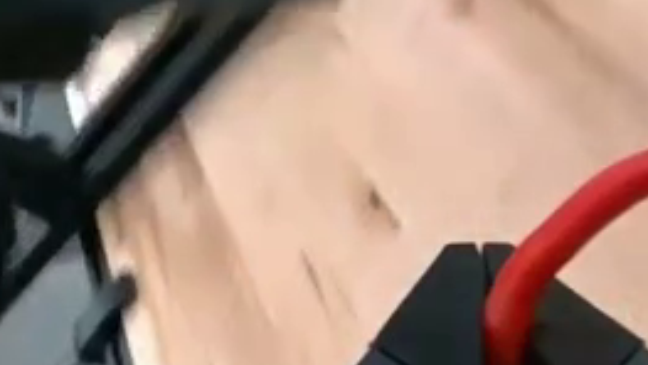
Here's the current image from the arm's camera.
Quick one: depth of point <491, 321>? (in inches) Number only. 3.2
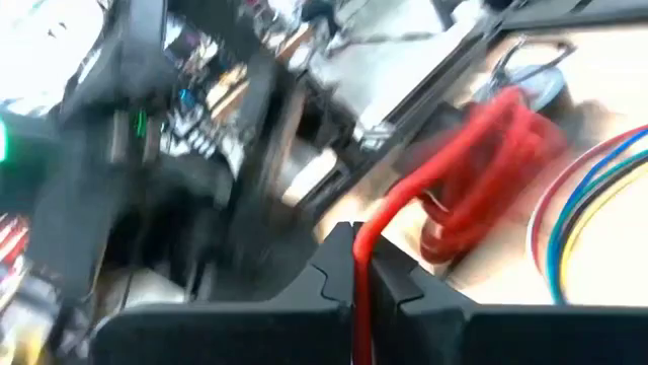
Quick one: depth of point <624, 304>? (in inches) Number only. 10.3
